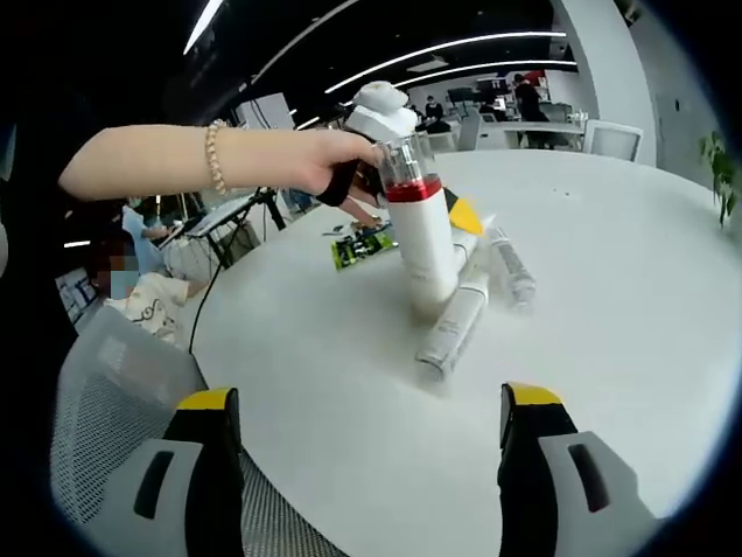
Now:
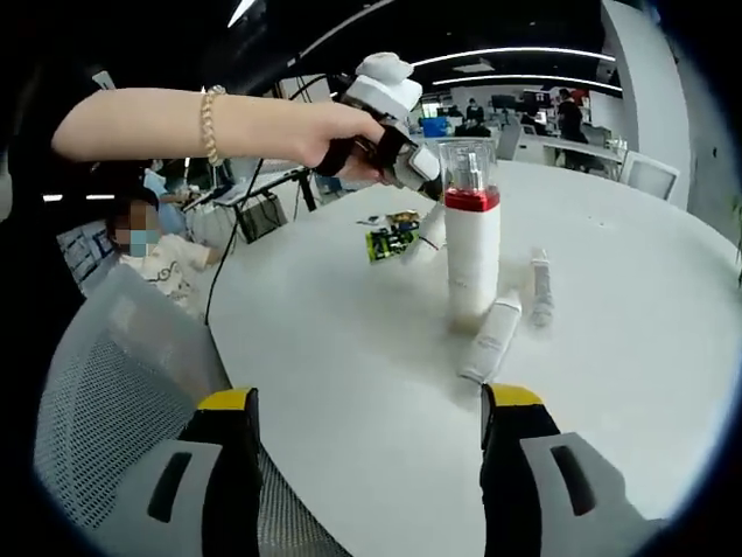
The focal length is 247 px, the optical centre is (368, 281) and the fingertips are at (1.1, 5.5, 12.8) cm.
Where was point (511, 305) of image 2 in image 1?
[475, 288]
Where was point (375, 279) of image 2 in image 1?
[343, 285]
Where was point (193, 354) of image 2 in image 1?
[181, 385]
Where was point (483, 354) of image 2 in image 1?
[442, 338]
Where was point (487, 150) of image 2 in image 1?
[421, 141]
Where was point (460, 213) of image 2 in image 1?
[403, 205]
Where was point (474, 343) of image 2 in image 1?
[434, 330]
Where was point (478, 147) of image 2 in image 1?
[410, 139]
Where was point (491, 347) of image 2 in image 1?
[450, 331]
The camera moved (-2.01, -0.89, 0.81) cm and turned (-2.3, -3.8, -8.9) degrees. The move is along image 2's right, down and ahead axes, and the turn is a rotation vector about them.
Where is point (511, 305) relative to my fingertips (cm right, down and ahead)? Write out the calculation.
Same point in image 1: (475, 288)
Lens distortion: too large to triangulate
Depth by eye: about 19.7 cm
Right of the camera: about 13.0 cm
Down from the camera: about 2.2 cm
Offset = (right, down, depth) - fingertips = (13.0, 2.2, 19.7) - (1.1, 5.5, 12.8) = (11.9, -3.3, 6.9) cm
Between the fingers? no
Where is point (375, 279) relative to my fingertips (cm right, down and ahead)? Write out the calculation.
Same point in image 1: (343, 285)
Lens distortion: small
Without the rotation = (343, 285) rotated by (2.3, 3.8, 8.9) degrees = (360, 272)
Parallax in x = 360 - 375 = -15 px
Pixels from centre = 360 - 368 = -8 px
Depth = (focal length * move right - pixels from centre * move ahead) / parallax = (247 * (-2.01) - (-8) * 0.81) / (-15) = (-496.47 - (-6.48)) / (-15) = -489.99 / (-15) = 32.7 cm
Right of the camera = (x - centre x) * depth / focal length = (375 - 368) * 32.7 / 247 = 0.9 cm
Down from the camera = (y - centre y) * depth / focal length = (279 - 281) * 32.7 / 247 = -0.3 cm
Offset = (right, down, depth) - fingertips = (0.9, -0.3, 32.7) - (1.1, 5.5, 12.8) = (-0.2, -5.8, 19.9) cm
Between the fingers? no
